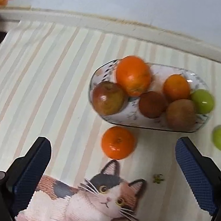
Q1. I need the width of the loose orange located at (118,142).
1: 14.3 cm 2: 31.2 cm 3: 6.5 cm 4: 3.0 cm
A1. 3: 6.5 cm

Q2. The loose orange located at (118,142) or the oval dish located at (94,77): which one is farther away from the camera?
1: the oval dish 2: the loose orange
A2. 1: the oval dish

